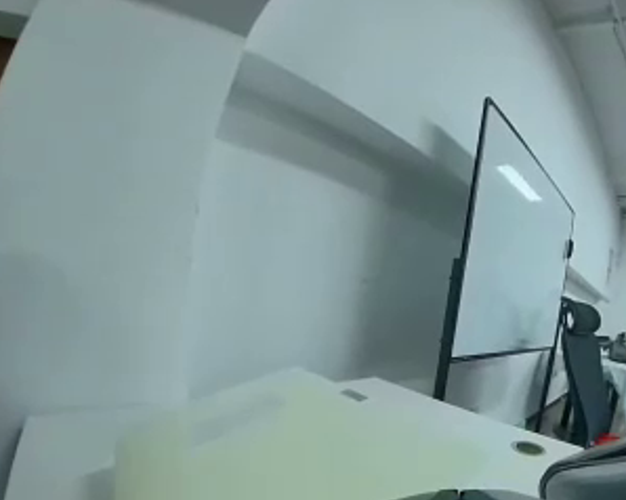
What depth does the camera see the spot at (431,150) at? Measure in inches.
Looks like 39.6 in.
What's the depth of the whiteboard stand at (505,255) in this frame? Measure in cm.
Estimated at 101.5 cm.
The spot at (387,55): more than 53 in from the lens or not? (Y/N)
N.
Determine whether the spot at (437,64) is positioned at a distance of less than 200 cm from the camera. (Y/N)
Y.
